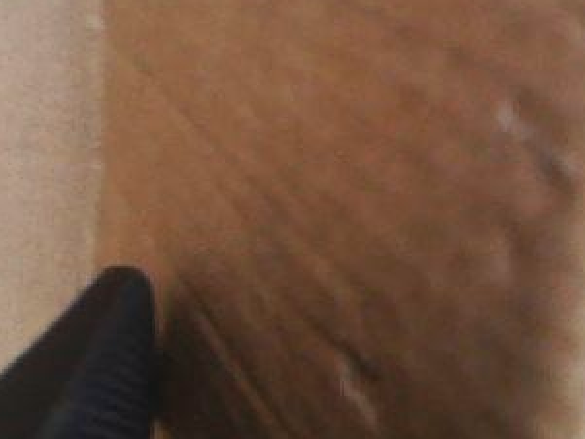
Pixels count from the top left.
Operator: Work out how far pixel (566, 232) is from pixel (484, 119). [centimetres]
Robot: approximately 1.0 centimetres
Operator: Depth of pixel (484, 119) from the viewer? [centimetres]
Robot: approximately 7.0 centimetres
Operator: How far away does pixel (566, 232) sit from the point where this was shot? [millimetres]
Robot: approximately 69 millimetres
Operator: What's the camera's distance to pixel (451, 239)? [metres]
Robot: approximately 0.074 metres
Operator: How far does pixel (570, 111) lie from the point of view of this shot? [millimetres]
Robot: approximately 66 millimetres
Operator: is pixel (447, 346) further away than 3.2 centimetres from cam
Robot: yes
